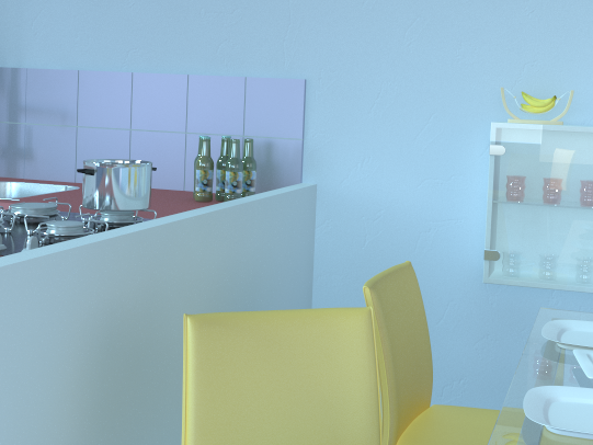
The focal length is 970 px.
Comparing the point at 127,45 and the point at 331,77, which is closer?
the point at 331,77

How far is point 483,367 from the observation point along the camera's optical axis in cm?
291

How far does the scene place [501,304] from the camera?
287 cm

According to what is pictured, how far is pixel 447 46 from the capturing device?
2.83 m

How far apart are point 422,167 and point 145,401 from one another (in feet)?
4.05

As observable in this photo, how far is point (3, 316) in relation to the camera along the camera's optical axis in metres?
1.52

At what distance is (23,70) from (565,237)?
185 cm

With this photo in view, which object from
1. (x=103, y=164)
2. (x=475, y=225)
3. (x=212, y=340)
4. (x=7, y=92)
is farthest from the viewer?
(x=7, y=92)

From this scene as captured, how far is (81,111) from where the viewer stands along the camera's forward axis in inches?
127

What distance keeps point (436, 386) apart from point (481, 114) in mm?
829

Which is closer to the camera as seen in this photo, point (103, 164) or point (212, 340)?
point (212, 340)

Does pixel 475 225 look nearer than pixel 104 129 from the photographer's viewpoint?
Yes

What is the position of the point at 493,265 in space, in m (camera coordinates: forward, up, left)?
(2.70, -0.12, -0.55)

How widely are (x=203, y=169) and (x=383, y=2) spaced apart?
733 mm

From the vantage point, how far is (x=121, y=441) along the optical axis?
192cm

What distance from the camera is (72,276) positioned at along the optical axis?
1.70m

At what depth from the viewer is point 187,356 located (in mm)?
1652

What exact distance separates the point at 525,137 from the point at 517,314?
55cm

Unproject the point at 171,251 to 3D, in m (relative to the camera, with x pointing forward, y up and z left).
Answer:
(2.06, -0.06, 0.26)

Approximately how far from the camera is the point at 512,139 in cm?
264

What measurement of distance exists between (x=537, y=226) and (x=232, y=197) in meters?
0.86

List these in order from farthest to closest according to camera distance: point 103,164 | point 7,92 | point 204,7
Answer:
point 7,92 > point 204,7 > point 103,164

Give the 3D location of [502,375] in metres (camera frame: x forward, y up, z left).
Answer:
(2.89, -0.45, -0.61)
